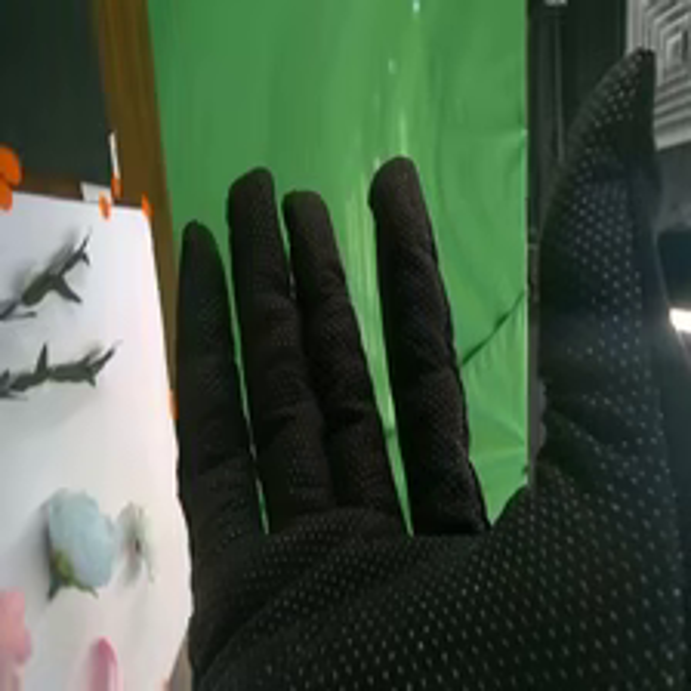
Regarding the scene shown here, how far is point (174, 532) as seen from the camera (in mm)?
436

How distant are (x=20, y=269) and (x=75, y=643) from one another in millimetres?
161

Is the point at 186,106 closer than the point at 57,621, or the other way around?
the point at 57,621

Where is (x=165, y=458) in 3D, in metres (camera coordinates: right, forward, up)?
(-0.226, 0.427, -0.079)

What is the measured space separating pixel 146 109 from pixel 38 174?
207 millimetres

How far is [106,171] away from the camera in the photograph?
1.136 feet

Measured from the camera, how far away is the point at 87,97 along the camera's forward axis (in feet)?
1.067

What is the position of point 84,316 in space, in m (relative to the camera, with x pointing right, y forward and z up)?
(-0.229, 0.299, 0.013)

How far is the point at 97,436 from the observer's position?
0.305 m

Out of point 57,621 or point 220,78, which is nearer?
point 57,621

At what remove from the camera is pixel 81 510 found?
262mm

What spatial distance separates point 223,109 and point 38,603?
402 mm

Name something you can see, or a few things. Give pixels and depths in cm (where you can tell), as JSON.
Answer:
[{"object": "pink flower", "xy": [13, 630]}, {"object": "pale blue flower", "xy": [81, 541], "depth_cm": 25.3}]

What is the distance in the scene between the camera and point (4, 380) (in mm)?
223

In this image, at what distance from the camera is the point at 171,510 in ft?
1.413

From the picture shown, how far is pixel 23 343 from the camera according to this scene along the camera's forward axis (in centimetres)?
23.8

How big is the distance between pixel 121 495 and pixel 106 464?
0.028 meters
